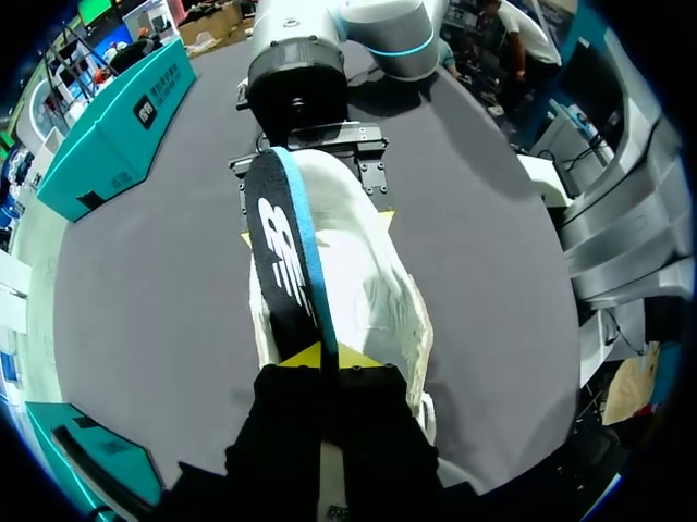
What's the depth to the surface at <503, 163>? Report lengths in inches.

10.4 inches

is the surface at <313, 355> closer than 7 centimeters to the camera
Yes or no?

No

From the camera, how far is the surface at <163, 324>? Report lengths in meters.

0.192 meters

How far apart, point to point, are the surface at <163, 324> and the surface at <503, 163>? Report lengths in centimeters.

49.9 centimeters

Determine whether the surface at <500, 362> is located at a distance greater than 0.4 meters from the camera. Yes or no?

No

